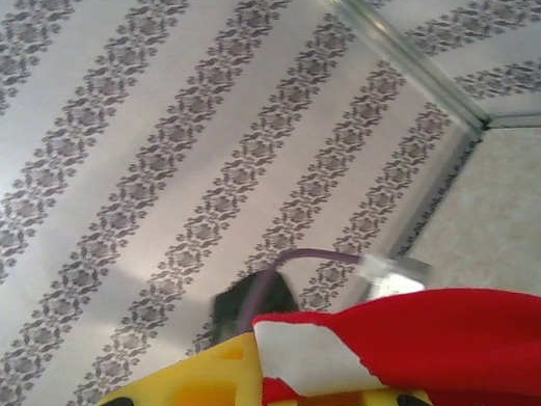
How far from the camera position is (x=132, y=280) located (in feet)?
2.354

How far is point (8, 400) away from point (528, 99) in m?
1.036

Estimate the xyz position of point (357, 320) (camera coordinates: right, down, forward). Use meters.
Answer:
(0.016, 0.022, 0.077)

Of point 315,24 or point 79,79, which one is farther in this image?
point 315,24

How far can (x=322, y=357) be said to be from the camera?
7.2 centimetres

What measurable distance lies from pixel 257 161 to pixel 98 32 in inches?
13.23

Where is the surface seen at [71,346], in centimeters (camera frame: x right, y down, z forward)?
(-35.2, 25.2, 70.7)

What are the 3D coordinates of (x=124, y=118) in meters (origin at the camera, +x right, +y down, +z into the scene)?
(-0.244, -0.140, 0.669)

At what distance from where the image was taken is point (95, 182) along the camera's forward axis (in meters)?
0.673

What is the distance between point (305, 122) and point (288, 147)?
58 millimetres

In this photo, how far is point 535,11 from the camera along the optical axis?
0.536 meters

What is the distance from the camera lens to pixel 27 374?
0.693 metres

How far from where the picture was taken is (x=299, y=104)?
0.750m

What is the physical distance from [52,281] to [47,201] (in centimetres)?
13.8

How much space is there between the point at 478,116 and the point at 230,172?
511 mm

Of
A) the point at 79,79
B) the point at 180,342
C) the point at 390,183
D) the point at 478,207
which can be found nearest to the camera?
the point at 79,79

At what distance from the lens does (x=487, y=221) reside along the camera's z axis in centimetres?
66.2

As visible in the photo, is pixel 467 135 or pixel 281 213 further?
pixel 467 135

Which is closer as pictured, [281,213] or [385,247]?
[281,213]

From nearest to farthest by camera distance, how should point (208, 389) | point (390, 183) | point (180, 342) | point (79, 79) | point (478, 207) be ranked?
point (208, 389), point (79, 79), point (478, 207), point (180, 342), point (390, 183)

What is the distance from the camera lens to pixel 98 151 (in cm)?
66.6

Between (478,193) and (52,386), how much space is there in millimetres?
821

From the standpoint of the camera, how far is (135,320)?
730 mm
